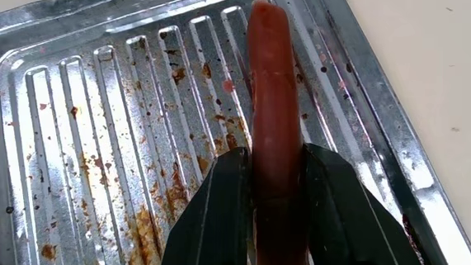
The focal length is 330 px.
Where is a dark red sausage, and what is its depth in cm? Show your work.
Pixel: (273, 80)
Edges: (252, 146), (302, 144)
Apparent size = √((302 - 252)² + (146 - 144)²) = 50 px
Real size ≈ 1.4 cm
Depth = focal length · real size / apparent size = 330 · 1.4 / 50 = 9.2 cm
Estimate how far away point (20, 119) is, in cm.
12.3
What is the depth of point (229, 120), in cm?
11.6
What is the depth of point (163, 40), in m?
0.13
